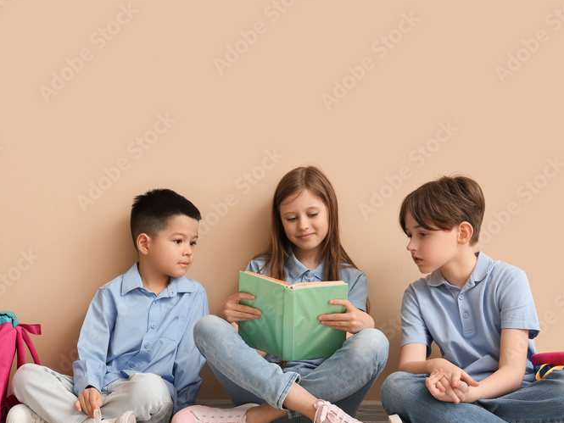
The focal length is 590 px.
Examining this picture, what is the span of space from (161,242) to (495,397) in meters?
1.15

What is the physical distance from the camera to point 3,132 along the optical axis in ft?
7.21

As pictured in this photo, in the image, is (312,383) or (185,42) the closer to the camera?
(312,383)

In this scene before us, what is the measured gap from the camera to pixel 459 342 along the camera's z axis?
178 centimetres

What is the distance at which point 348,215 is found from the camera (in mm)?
2128

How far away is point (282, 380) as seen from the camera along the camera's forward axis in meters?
1.60

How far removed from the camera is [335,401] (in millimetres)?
1720

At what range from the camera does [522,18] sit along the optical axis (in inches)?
82.9

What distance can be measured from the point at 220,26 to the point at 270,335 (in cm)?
115

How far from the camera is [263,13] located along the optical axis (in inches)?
84.8

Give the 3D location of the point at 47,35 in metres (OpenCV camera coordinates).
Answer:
(-0.86, -0.65, 2.20)

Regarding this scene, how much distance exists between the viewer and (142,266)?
82.2 inches

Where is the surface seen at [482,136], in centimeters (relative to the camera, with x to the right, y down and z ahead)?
(73, -27, 211)

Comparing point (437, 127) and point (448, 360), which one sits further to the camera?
point (437, 127)

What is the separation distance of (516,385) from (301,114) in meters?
1.15

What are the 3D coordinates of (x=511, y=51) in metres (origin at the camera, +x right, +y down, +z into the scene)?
(0.85, -0.59, 2.11)

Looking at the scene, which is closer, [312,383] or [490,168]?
[312,383]

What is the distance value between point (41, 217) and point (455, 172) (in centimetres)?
151

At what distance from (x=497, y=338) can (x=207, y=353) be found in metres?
0.87

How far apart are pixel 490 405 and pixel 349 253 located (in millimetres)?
733

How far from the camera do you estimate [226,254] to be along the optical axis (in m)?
2.15
